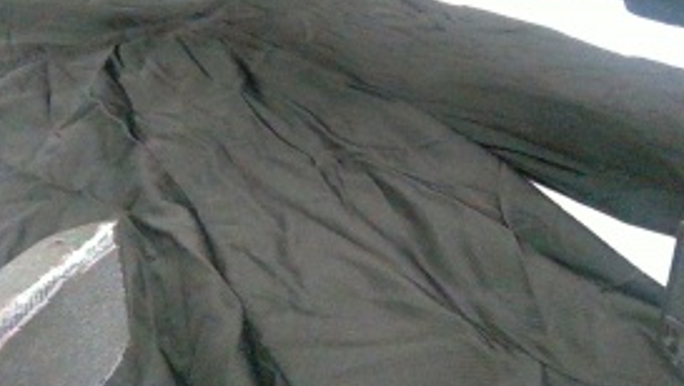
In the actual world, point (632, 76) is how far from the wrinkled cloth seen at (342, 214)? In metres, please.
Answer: about 0.253 metres
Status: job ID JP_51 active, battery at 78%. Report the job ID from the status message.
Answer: JP_51
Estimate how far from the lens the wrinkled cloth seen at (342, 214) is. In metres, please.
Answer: about 0.223 metres
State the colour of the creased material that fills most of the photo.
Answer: It is a dark grey-brown.
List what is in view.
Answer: Dark wrinkled garment, white surface, grey material with a frayed pale edge
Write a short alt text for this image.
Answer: Rumpled dark garment spread out, seen close up
